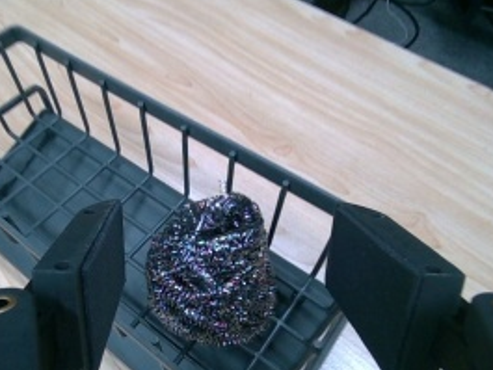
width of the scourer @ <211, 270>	1.9 inches
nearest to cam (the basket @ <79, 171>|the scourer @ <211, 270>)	the scourer
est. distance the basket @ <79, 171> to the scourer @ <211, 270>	5.7 inches
